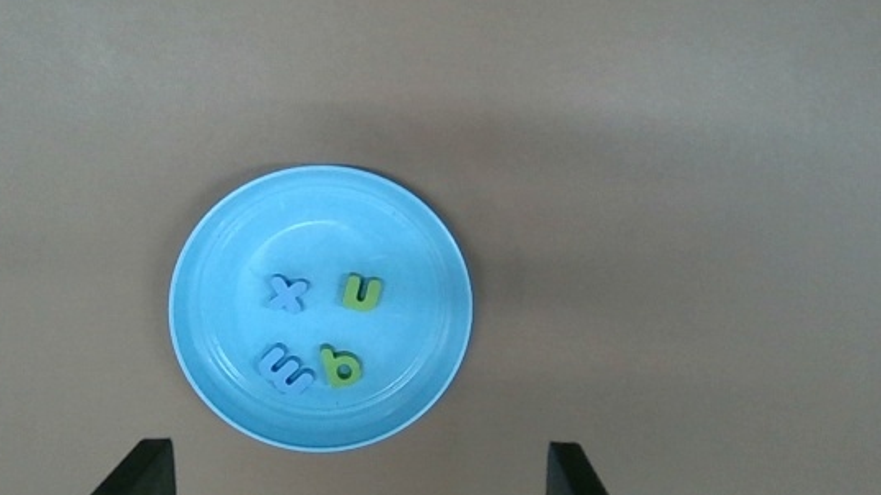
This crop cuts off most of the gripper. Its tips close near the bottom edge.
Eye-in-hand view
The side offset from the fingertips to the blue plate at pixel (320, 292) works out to 4.5cm to the left.
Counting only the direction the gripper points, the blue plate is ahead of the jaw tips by 27.5cm.
